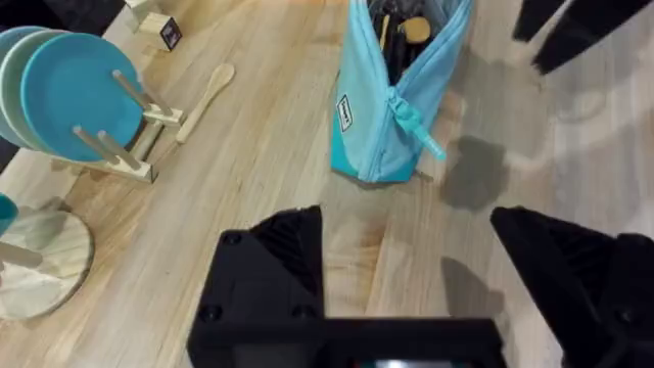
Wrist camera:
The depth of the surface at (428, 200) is 34 centimetres.
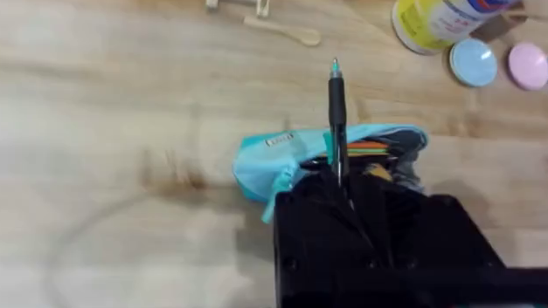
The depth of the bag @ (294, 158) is 33 centimetres.
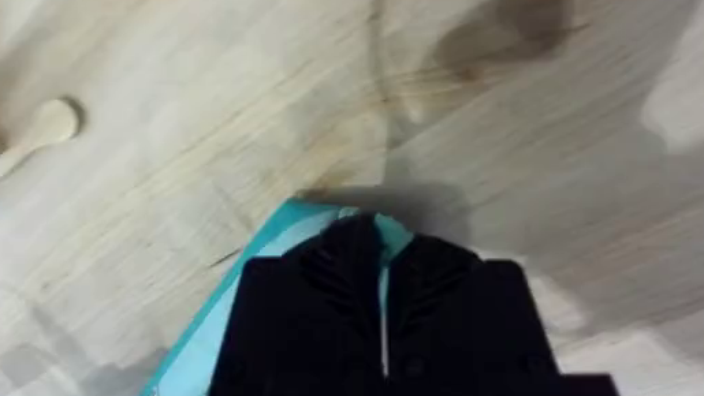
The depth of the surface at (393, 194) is 26 centimetres.
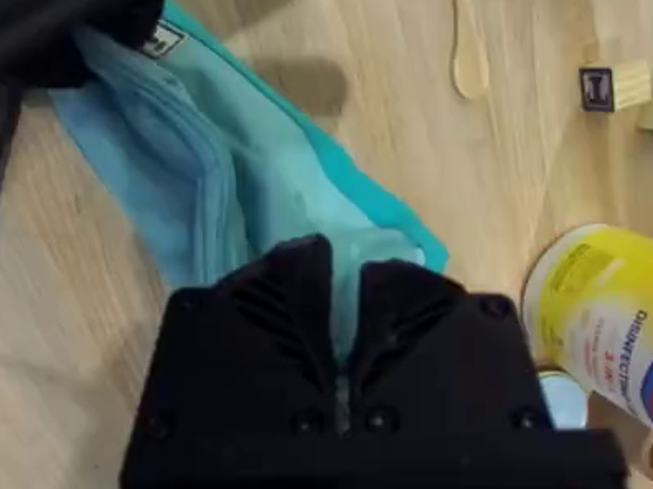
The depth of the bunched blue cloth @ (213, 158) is 23 centimetres.
